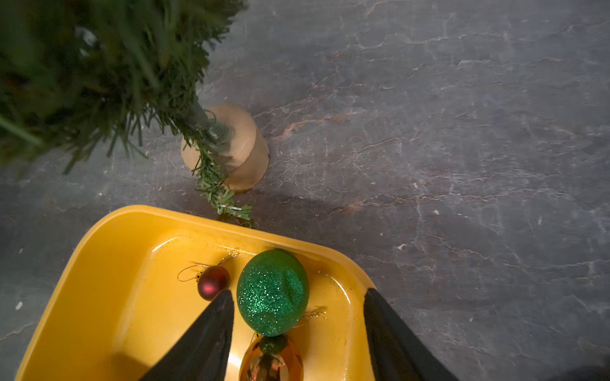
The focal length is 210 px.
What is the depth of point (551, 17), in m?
0.26
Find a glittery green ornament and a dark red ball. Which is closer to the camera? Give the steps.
Glittery green ornament: at (272, 284), depth ≈ 15.1 cm
Dark red ball: at (214, 279), depth ≈ 18.8 cm
Depths: 15.1 < 18.8
Closer to the camera: glittery green ornament
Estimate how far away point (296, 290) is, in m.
0.16
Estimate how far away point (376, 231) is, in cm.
21.0
